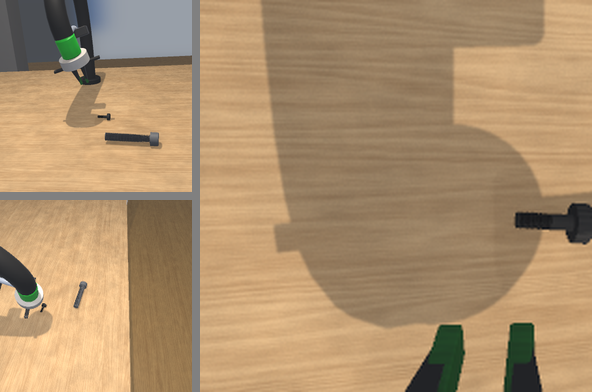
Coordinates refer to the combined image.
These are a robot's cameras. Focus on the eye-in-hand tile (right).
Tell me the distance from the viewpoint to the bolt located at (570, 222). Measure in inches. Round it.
Its depth is about 8 in.

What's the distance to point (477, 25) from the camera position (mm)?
Estimated at 212 mm.

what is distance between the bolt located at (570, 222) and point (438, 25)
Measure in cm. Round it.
Around 11 cm, point to point.

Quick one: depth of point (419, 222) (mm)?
The camera is 230 mm from point (419, 222).

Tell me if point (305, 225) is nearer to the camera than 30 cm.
Yes.

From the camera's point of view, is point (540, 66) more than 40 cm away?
No.

